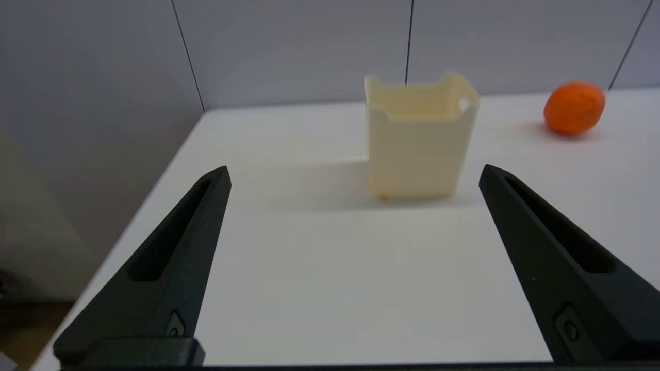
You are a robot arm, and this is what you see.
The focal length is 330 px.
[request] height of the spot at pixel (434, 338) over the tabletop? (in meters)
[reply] The spot at pixel (434, 338) is 0.000 meters above the tabletop.
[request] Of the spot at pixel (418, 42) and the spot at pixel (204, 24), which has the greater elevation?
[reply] Of the spot at pixel (418, 42) and the spot at pixel (204, 24), the spot at pixel (204, 24) is higher.
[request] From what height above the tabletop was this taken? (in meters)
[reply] The lens's height over the tabletop is 0.264 meters.
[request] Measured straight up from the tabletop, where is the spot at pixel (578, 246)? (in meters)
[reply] The spot at pixel (578, 246) is 0.199 meters above the tabletop.
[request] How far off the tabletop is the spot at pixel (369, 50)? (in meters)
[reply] The spot at pixel (369, 50) is 0.096 meters above the tabletop.
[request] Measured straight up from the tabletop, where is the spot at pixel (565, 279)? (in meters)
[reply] The spot at pixel (565, 279) is 0.198 meters above the tabletop.
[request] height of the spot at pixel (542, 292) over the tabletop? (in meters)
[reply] Relative to the tabletop, the height of the spot at pixel (542, 292) is 0.187 meters.
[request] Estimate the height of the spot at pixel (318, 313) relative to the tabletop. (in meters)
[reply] Measured up from the tabletop, the spot at pixel (318, 313) is at 0.000 meters.
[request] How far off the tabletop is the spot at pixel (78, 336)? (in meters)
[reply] Relative to the tabletop, the height of the spot at pixel (78, 336) is 0.208 meters.
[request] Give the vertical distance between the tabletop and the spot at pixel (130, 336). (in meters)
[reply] The spot at pixel (130, 336) is 0.208 meters above the tabletop.
